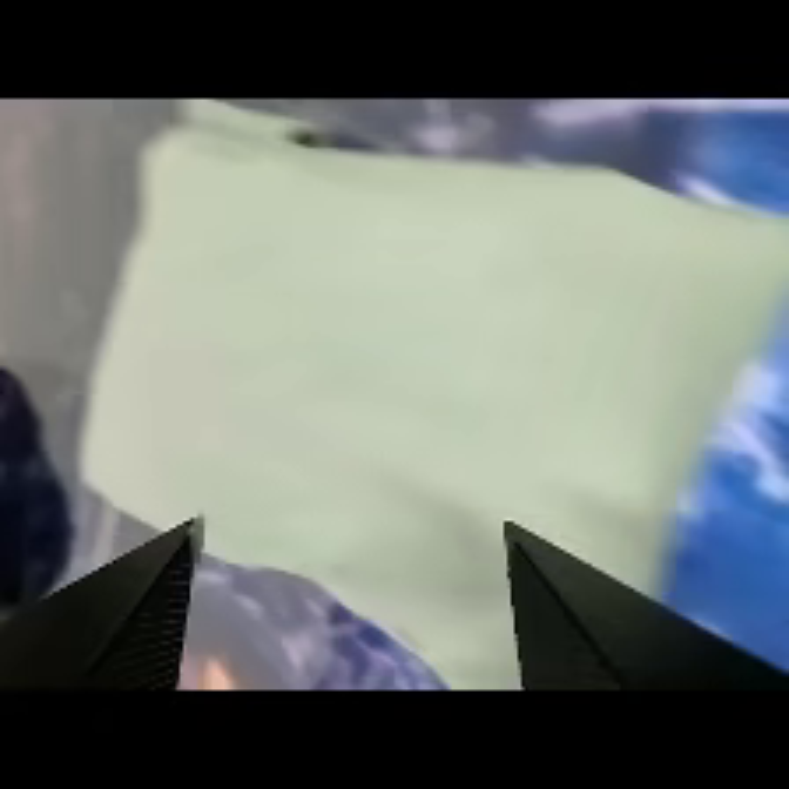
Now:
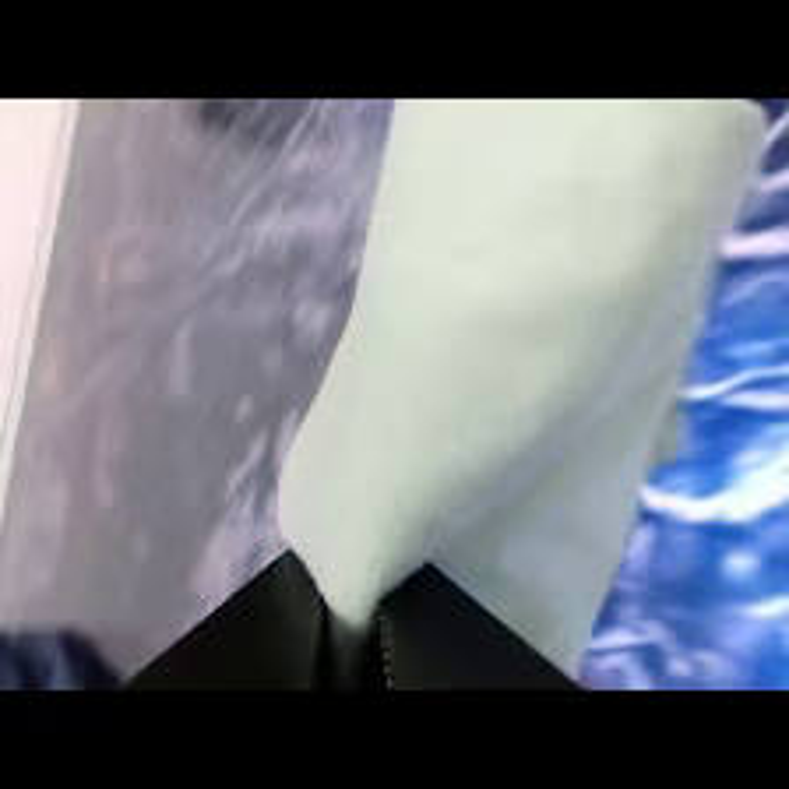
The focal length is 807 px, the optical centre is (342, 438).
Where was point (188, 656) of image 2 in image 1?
on the gripper
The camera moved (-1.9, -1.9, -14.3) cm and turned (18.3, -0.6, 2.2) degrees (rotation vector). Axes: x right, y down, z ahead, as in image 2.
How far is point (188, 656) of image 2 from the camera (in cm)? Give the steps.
Match in image 1: it moves with the camera, so can't triangulate
Depth: about 13.3 cm
